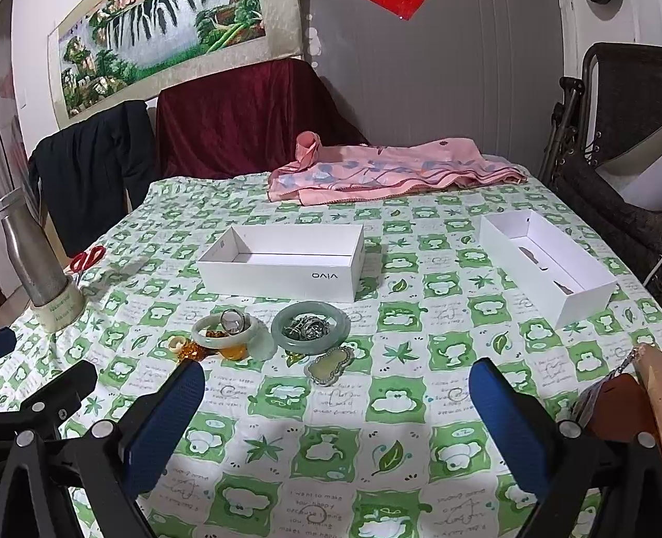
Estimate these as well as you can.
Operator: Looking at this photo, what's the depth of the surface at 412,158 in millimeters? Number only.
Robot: 765
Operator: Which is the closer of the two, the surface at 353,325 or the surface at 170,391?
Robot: surface at 170,391
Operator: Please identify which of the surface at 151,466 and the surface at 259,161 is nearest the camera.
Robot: surface at 151,466
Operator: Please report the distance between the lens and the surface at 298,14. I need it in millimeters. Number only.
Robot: 685
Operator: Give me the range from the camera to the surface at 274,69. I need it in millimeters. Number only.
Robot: 638
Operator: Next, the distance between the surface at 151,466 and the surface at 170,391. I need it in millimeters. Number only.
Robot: 25
